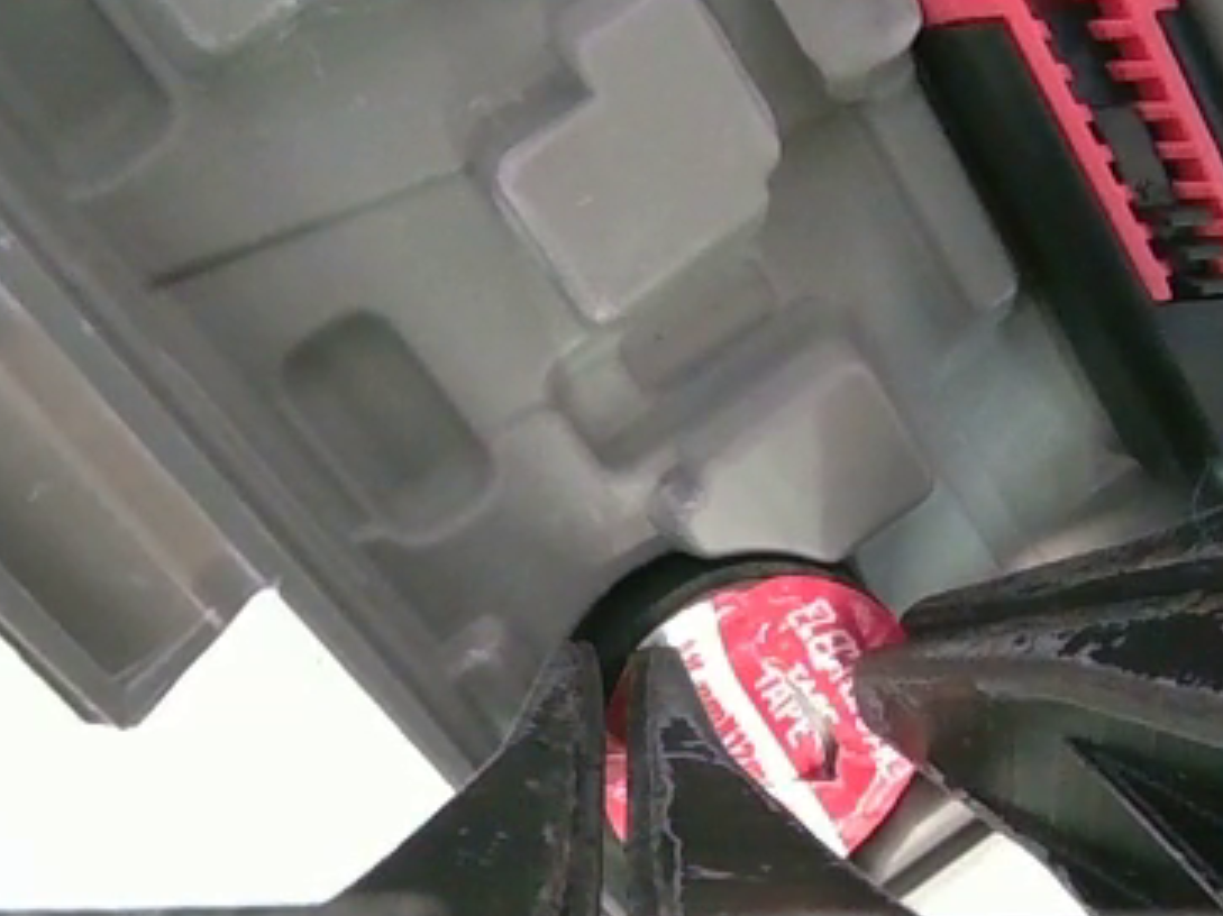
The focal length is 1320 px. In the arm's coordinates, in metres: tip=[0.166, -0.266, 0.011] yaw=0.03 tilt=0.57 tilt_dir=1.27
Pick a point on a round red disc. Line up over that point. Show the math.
Round red disc: at (790, 712)
Spot straight below the gripper: (613, 672)
Error right in the picture ≈ 0.019 m
Error up in the picture ≈ -0.003 m
Picture right, in the arm's axes = (cos(yaw), sin(yaw)) = (cos(0.03), sin(0.03)) = (1.000, 0.030)
Picture up, in the arm's axes = (-sin(yaw), cos(yaw)) = (-0.030, 1.000)
Move = error right · picture right + error up · picture up = 0.019 · (1.000, 0.030) + (-0.003) · (-0.030, 1.000) = (0.019, -0.002) m
Target = tip + move = (0.166, -0.266) + (0.019, -0.002) = (0.185, -0.268) m
Length of the move = √(0.019² + (-0.002)²) = 0.019 m
Lined up before moving (within 0.02 m)? 0.019 < 0.02, so yes
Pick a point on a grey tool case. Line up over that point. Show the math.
Grey tool case: at (392, 146)
Spot straight below the gripper: (613, 672)
Error right in the picture ≈ -0.020 m
Error up in the picture ≈ 0.059 m
Picture right, in the arm's axes = (cos(yaw), sin(yaw)) = (cos(0.03), sin(0.03)) = (1.000, 0.030)
Picture up, in the arm's axes = (-sin(yaw), cos(yaw)) = (-0.030, 1.000)
Move = error right · picture right + error up · picture up = -0.020 · (1.000, 0.030) + 0.059 · (-0.030, 1.000) = (-0.022, 0.058) m
Target = tip + move = (0.166, -0.266) + (-0.022, 0.058) = (0.144, -0.208) m
Length of the move = √((-0.022)² + 0.058²) = 0.062 m
Lined up before moving (within 0.02 m)? 0.062 ≥ 0.02, so no
